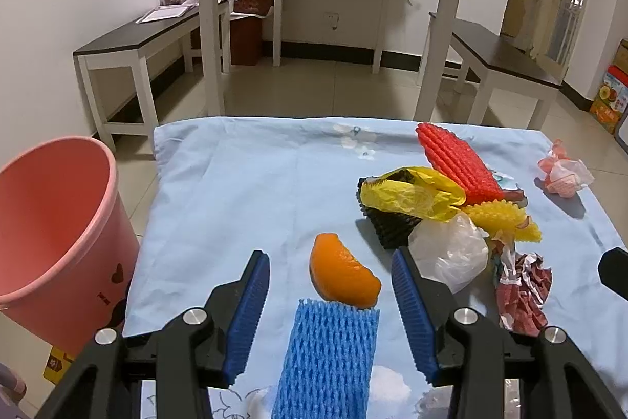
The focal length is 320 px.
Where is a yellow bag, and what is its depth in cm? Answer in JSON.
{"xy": [418, 192], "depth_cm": 21.2}
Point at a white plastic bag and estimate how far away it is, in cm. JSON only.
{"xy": [450, 252], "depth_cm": 19.9}
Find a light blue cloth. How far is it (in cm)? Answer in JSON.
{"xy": [242, 185], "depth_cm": 28.9}
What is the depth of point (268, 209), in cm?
27.2
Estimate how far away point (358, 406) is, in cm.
14.2
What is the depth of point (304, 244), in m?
0.248
